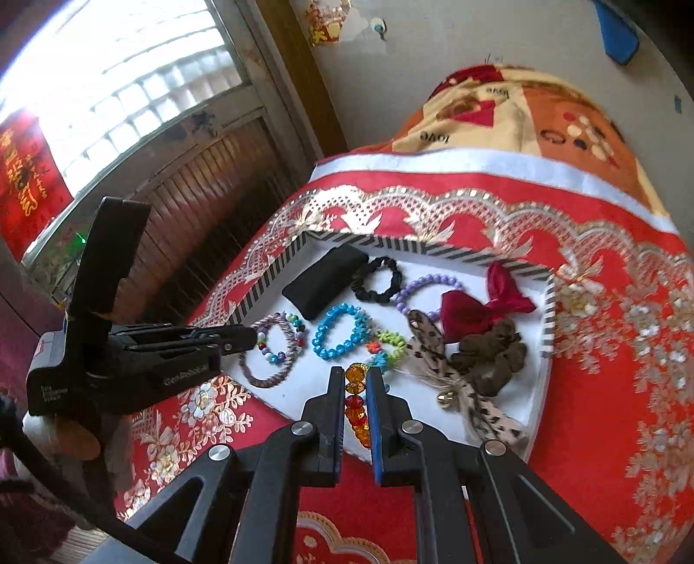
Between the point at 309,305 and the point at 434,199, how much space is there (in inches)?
8.97

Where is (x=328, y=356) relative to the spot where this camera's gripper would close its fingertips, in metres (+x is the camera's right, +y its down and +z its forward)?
(-0.023, 0.013, 0.140)

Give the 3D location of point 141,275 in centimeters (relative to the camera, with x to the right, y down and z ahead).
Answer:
(-40.6, -6.4, 40.6)

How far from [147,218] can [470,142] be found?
0.435 metres

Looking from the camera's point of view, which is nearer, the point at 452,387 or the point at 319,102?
the point at 452,387

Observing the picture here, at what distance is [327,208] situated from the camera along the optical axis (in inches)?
17.11

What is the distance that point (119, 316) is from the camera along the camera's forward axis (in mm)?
378

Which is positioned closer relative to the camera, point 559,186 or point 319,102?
point 559,186

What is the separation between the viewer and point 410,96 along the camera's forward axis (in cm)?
52.6

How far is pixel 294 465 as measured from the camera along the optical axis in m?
0.066

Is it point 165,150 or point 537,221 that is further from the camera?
point 165,150

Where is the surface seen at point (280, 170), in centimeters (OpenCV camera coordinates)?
(-18.3, -37.0, 63.4)

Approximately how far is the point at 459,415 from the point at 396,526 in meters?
0.106

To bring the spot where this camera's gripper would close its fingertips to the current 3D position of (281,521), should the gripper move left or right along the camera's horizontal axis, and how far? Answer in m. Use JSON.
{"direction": "left", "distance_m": 0.016}

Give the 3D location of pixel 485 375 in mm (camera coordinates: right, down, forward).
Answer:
(109, 53, 190)

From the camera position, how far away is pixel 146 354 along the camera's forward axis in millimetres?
103

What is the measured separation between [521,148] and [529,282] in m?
0.232

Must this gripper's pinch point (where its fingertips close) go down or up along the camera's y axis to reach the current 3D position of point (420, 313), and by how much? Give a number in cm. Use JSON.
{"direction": "up", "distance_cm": 3.2}

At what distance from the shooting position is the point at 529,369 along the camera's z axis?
0.197 metres

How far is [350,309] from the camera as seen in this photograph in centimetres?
29.4

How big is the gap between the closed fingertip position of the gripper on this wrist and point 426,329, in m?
0.097

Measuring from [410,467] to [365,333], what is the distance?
0.204 metres

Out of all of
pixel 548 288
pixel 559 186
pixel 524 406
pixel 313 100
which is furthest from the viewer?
pixel 313 100

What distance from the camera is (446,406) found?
0.200 meters

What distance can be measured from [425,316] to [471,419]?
3.47 inches

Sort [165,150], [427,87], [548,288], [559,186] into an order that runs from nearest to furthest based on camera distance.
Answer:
[548,288] → [559,186] → [165,150] → [427,87]

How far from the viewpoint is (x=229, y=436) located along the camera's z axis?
245 millimetres
